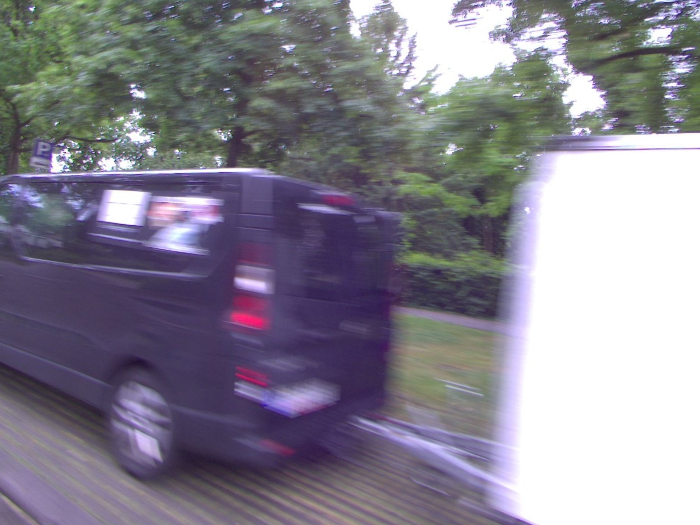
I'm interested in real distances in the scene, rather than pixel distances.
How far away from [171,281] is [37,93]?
9015 mm

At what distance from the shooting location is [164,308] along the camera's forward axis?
2.82m

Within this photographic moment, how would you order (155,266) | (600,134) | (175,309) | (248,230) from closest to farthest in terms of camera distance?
(600,134), (248,230), (175,309), (155,266)

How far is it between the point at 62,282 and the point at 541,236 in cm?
338

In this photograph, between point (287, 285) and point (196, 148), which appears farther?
point (196, 148)

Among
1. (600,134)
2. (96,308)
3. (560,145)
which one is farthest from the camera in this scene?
(96,308)

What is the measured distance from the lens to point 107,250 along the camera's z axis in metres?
3.29

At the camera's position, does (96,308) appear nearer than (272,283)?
No

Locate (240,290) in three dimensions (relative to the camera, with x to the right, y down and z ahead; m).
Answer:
(-0.59, 0.15, 2.51)

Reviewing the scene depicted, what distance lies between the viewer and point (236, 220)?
2.53m

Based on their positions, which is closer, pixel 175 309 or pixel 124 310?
pixel 175 309

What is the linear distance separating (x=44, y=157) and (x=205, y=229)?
1094 cm

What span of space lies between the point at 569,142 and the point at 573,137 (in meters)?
0.04

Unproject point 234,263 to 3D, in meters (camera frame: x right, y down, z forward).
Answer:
(-0.62, 0.01, 2.51)

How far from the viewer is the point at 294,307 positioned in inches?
106

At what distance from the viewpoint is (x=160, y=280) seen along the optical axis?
282cm

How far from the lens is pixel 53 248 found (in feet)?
11.8

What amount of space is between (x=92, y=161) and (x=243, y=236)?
33228mm

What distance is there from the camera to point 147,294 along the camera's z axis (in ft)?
9.34

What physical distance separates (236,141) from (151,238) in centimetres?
802

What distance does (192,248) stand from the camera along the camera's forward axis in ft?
9.00

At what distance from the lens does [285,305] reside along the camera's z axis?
2.65 metres

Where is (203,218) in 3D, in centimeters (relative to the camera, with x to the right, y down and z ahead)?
(-86, -25, 277)
